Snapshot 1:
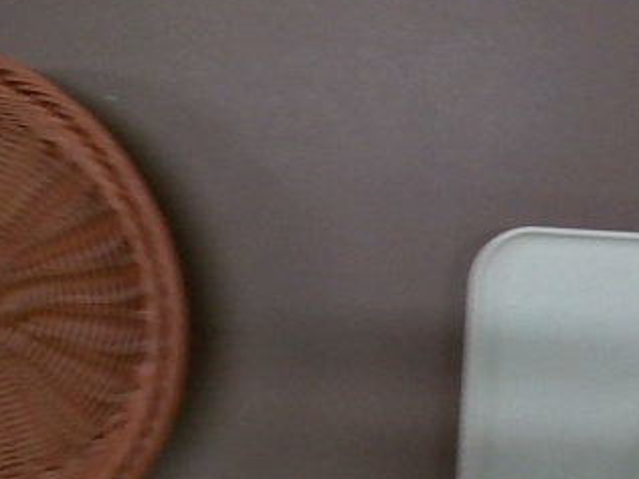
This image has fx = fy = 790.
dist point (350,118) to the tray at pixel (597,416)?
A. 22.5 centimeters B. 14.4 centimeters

A. 22.5 centimeters

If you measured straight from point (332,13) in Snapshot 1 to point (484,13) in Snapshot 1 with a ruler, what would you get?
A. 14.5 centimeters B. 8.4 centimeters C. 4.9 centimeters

B. 8.4 centimeters

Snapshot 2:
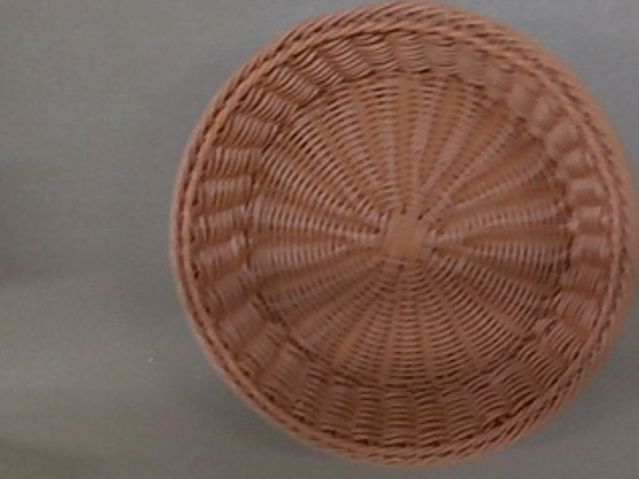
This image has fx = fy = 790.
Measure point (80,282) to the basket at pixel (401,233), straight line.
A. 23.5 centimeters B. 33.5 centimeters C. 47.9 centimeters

A. 23.5 centimeters

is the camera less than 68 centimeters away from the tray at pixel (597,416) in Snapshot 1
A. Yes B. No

A. Yes

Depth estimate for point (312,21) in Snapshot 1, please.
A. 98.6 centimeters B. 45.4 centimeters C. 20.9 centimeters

B. 45.4 centimeters

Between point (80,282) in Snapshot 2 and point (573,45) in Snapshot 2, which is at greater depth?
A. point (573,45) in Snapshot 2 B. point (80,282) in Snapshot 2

B. point (80,282) in Snapshot 2

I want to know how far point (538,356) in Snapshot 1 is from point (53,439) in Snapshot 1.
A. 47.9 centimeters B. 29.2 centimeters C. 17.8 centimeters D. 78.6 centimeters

B. 29.2 centimeters

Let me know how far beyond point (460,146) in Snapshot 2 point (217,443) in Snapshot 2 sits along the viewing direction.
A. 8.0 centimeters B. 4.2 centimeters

A. 8.0 centimeters

